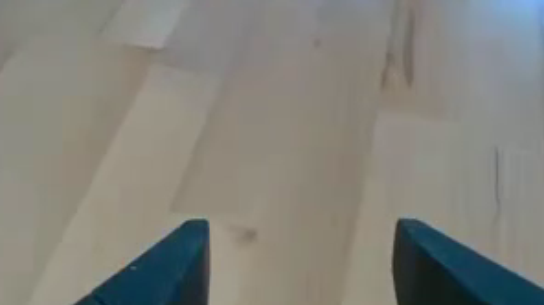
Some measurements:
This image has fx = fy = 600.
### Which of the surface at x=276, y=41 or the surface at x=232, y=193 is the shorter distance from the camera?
the surface at x=232, y=193

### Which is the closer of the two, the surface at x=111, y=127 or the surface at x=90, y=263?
the surface at x=90, y=263

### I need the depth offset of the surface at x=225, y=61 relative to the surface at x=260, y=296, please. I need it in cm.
10.0 centimeters

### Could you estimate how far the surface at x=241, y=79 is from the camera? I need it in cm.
37.3 centimeters

